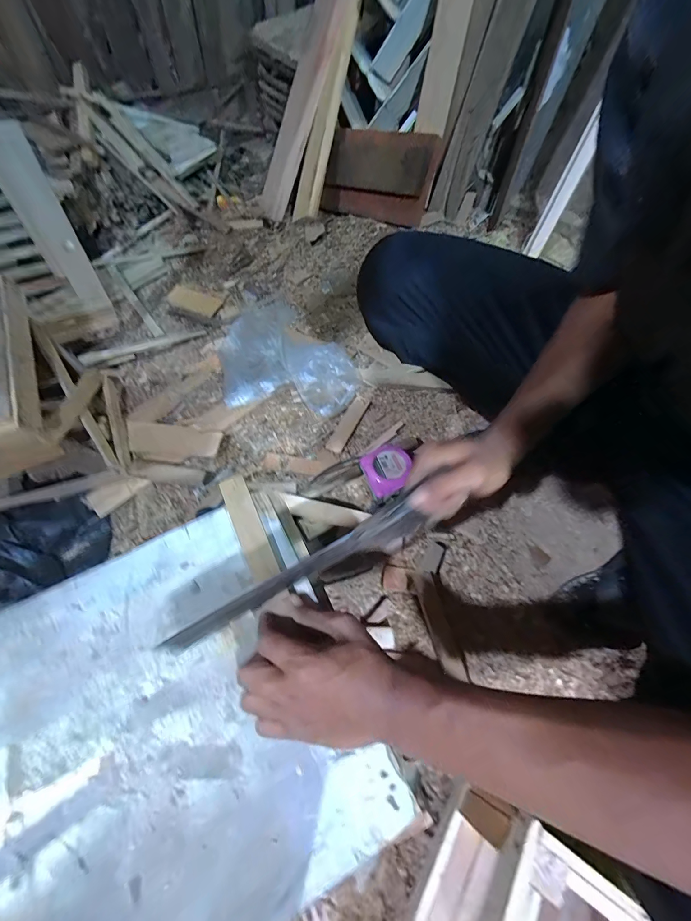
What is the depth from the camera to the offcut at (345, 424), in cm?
67.4
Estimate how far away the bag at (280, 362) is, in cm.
73.9
